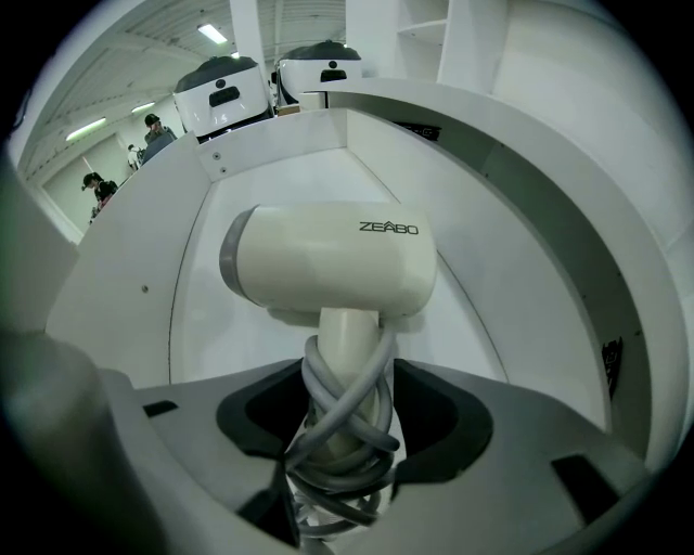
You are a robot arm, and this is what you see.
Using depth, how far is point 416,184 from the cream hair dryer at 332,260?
12.9 cm
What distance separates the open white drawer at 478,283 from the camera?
10.9 cm
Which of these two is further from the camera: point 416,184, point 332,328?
point 416,184
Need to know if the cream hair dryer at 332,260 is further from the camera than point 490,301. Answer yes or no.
no
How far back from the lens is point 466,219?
10.1 cm
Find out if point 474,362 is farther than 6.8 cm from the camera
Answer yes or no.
yes
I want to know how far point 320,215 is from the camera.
8.6 cm
